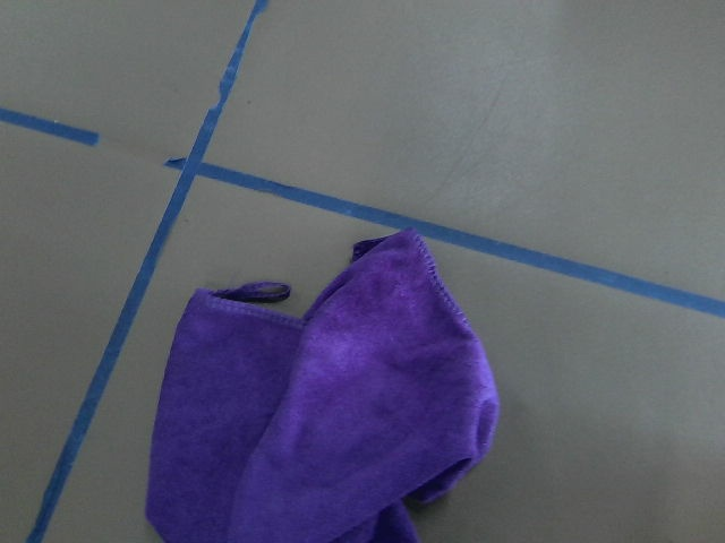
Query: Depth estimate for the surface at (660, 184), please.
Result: Roughly 13.3 inches
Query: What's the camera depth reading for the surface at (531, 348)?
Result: Roughly 12.4 inches
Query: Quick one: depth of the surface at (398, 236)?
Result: Roughly 12.6 inches
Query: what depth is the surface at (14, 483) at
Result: Roughly 12.2 inches
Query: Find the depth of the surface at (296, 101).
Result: Roughly 14.4 inches
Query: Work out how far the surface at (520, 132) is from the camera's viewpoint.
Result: Roughly 13.9 inches
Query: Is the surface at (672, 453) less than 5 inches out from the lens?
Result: No
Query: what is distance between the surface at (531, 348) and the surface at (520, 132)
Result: Roughly 5.7 inches
